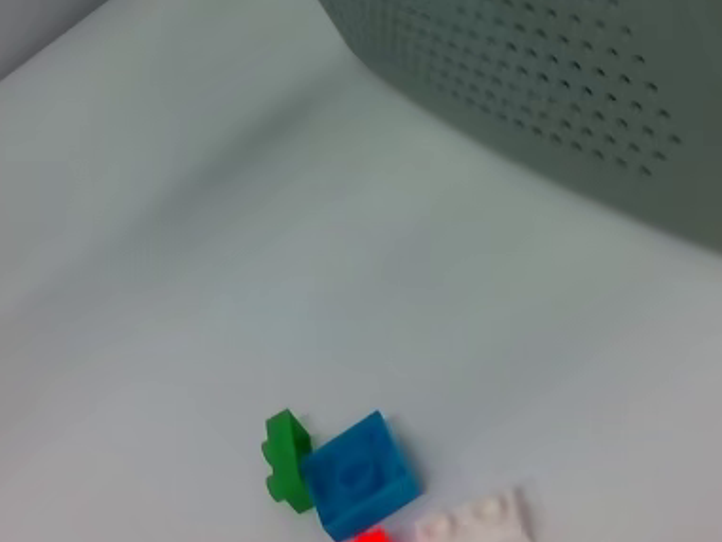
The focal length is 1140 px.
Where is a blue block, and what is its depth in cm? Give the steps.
Location: (361, 480)
Edge pixels: (314, 505), (400, 453)
Size in the image = sqrt((400 - 314)**2 + (505 - 453)**2) = 100 px
Physical size ~ 3.2 cm
Distance = focal length * physical size / size in the image = 1140 * 3.2 / 100 = 36.5 cm
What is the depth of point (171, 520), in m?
0.410
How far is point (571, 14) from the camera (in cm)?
32.5
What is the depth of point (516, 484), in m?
0.347
